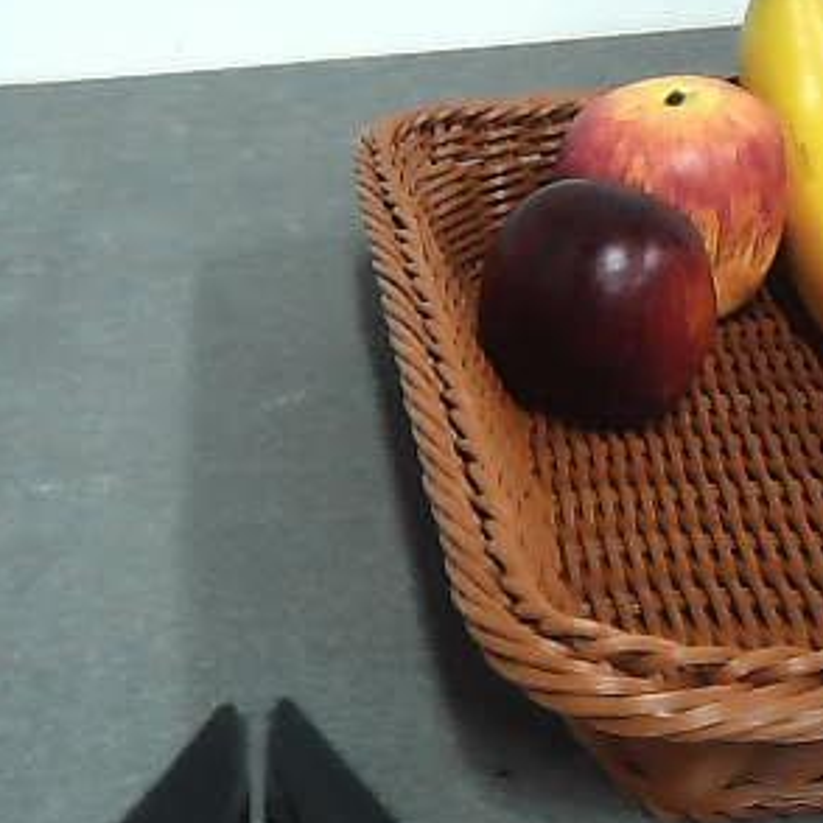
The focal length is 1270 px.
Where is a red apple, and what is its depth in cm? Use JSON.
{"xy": [695, 141], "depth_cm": 36.6}
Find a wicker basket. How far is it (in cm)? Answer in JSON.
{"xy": [782, 608], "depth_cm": 29.1}
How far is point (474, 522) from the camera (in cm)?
24.0
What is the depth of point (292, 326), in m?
0.442
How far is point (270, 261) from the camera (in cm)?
48.8
